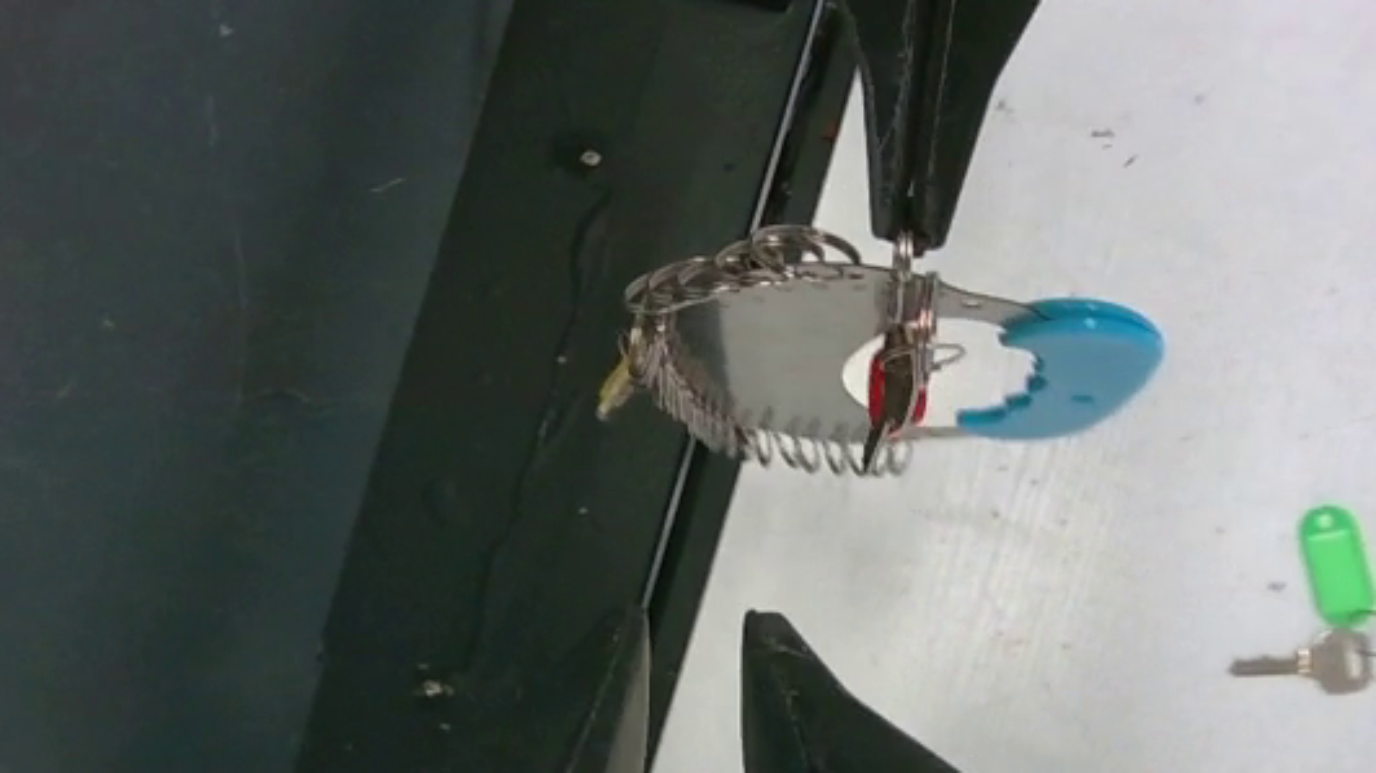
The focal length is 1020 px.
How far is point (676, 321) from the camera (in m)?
0.219
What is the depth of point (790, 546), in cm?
43.1
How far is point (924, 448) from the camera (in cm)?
42.8
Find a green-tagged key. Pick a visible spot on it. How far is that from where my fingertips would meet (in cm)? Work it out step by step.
Where the fingertips would meet: pixel (693, 634), depth ≈ 14.9 cm
Green-tagged key: pixel (1330, 536), depth ≈ 40.5 cm
Forward = object depth − fingertip depth = 40.5 − 14.9 = 25.6 cm
Right of the fingertips ≈ 25.0 cm
Down from the fingertips ≈ -0.6 cm
Straight-line distance = √(forward² + right² + down²) = √(25.6² + 25.0² + (-0.6)²) = 35.8 cm
